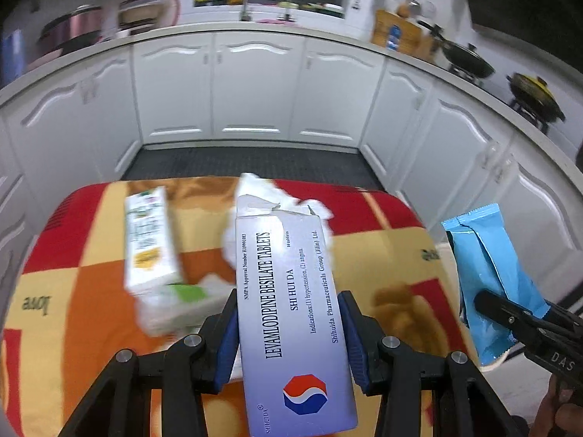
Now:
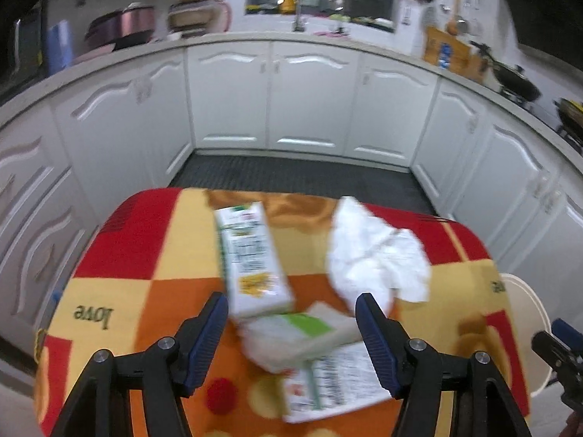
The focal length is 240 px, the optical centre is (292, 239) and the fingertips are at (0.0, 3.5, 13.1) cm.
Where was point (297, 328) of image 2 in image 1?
[179, 297]
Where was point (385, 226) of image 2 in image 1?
[286, 197]
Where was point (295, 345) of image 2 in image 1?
[170, 311]
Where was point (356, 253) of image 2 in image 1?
[252, 225]
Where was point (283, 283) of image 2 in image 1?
[171, 256]
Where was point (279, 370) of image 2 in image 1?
[159, 334]
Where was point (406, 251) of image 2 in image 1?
[309, 221]
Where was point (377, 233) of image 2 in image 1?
[277, 205]
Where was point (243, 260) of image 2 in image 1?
[139, 238]
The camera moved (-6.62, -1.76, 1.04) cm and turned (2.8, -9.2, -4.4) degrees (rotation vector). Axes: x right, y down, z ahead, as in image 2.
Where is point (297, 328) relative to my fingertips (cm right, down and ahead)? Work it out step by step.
Same point in image 1: (179, 297)
Lens distortion: too large to triangulate
Depth by eye: about 15.8 cm
Right of the camera: about 0.4 cm
Down from the camera: about 6.2 cm
Offset = (right, down, depth) - fingertips = (0.4, 6.2, 15.8) - (0.0, 3.5, 13.1) = (0.4, 2.7, 2.7) cm
Would closing now pinch that exact spot? no
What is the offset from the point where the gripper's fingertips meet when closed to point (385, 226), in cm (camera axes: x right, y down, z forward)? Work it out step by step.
Same point in image 1: (286, 197)
Lens distortion: too large to triangulate
Depth by eye: about 26.2 cm
Right of the camera: about 10.8 cm
Down from the camera: about -1.6 cm
Offset = (right, down, depth) - fingertips = (10.8, -1.6, 26.2) - (0.0, 3.5, 13.1) = (10.8, -5.1, 13.1) cm
Would closing now pinch that exact spot? no
